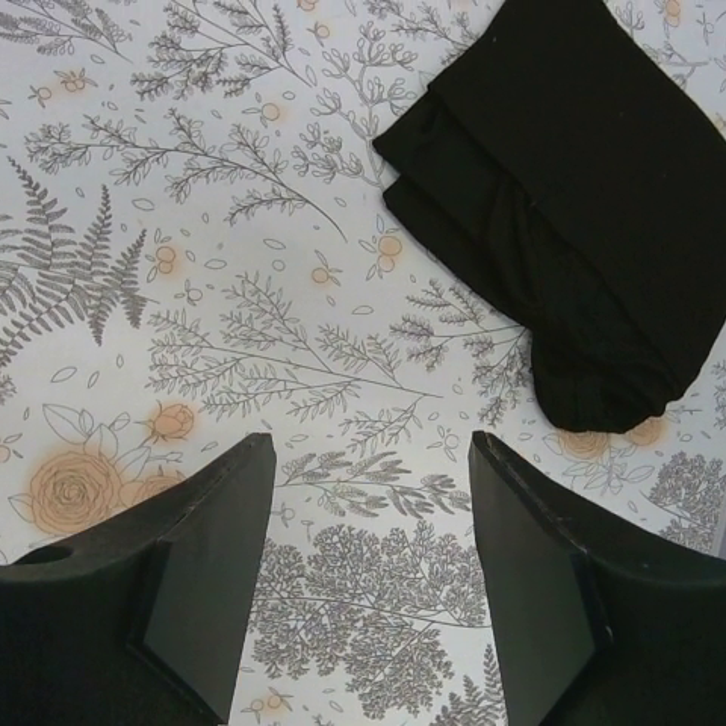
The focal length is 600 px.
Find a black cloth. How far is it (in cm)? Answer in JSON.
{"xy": [567, 182], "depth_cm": 33.2}
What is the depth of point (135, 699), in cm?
6.9
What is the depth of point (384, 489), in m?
0.322
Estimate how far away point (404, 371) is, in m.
0.326
